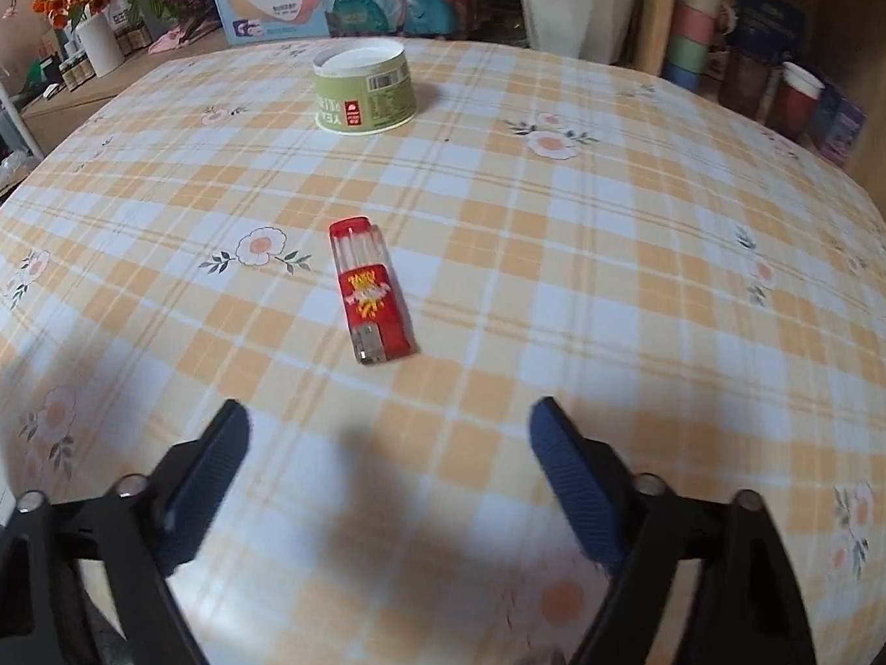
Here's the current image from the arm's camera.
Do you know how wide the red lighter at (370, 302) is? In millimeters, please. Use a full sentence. The breadth of the red lighter at (370, 302) is about 23 millimeters.
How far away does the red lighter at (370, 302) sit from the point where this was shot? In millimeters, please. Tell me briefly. The depth of the red lighter at (370, 302) is 179 millimeters.
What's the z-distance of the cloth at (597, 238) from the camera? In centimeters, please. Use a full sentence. Looking through the camera, the cloth at (597, 238) is about 20.3 centimeters away.
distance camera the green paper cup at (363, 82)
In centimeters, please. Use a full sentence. From where the picture was taken, the green paper cup at (363, 82) is about 25.5 centimeters away.
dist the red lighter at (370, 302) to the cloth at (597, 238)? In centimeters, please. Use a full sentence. The 3D distance between the red lighter at (370, 302) and the cloth at (597, 238) comes to 13.3 centimeters.
